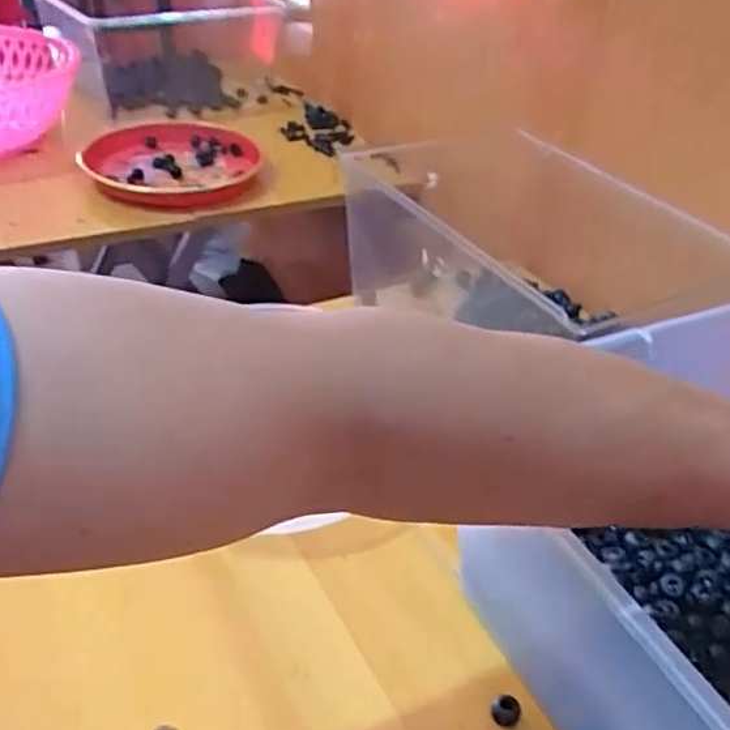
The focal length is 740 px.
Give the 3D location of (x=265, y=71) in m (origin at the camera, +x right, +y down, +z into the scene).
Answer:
(-0.178, -0.525, 1.346)

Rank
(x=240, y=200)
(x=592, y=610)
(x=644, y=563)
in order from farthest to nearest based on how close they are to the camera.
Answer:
(x=240, y=200) > (x=644, y=563) > (x=592, y=610)

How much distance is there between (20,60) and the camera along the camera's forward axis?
1071 mm

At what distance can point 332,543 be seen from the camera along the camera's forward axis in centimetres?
47.5

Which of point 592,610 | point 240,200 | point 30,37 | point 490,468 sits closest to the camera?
point 490,468

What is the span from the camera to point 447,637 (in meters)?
0.452

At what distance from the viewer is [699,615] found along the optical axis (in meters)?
0.429

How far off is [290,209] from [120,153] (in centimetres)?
24.9

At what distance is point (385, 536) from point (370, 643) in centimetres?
6.7

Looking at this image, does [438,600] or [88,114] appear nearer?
[438,600]

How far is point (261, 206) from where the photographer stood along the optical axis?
2.971 feet

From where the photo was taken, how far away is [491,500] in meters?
0.278

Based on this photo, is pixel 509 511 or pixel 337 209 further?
pixel 337 209

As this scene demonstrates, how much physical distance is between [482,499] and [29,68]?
107.5 cm

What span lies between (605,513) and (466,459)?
0.251ft

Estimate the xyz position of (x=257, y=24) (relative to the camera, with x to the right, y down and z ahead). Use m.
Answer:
(-0.167, -0.531, 1.175)

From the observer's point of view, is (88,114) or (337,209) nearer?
(337,209)

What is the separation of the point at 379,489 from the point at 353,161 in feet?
2.586

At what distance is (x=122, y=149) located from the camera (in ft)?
3.202

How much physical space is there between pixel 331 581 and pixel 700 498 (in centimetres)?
25.2

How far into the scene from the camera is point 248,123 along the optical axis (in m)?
1.116

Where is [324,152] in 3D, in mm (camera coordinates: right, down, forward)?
(-57, -300, 1056)

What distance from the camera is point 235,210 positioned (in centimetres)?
90.0
